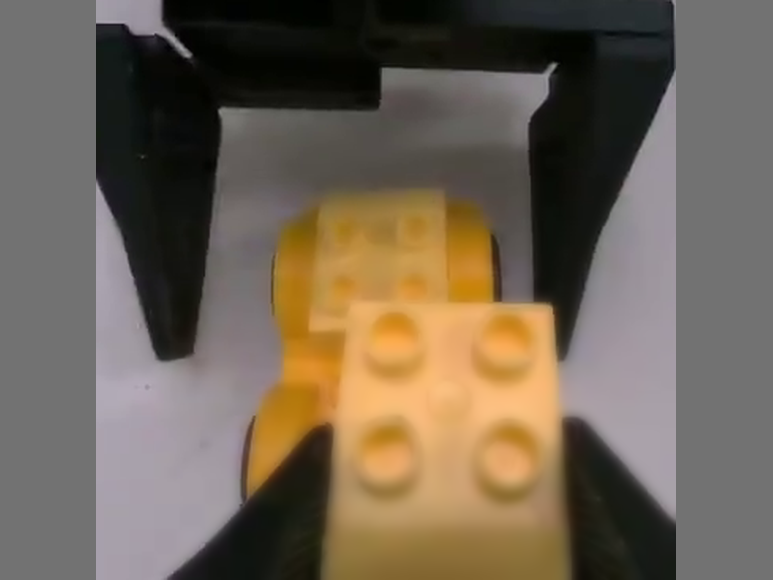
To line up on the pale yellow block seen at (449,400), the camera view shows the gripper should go up.
